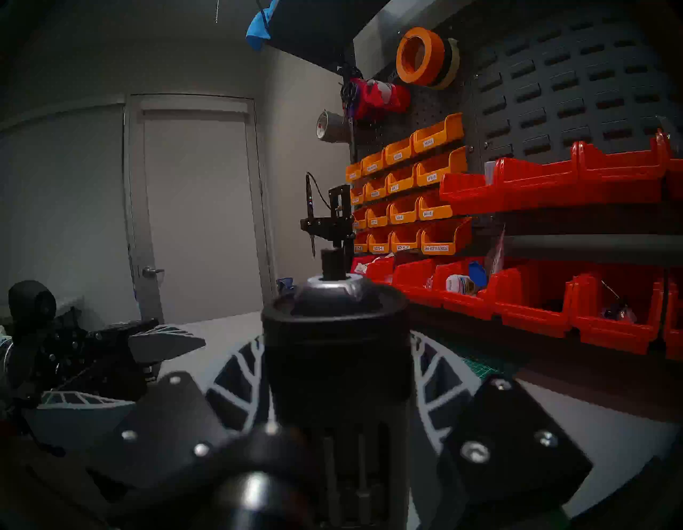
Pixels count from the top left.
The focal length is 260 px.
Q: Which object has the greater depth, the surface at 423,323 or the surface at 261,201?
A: The surface at 261,201 is deeper.
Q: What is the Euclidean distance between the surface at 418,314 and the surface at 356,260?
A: Just about 21.9 centimeters.
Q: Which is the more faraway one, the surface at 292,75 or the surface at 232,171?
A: My answer is the surface at 232,171.
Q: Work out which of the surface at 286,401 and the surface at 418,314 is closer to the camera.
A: The surface at 286,401, by the look of it.
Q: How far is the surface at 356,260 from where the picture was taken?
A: Maybe 72.2 centimeters.
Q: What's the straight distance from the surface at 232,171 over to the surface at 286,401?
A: roughly 243.1 centimeters
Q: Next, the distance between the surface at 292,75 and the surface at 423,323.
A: Roughly 172.5 centimeters in a straight line.
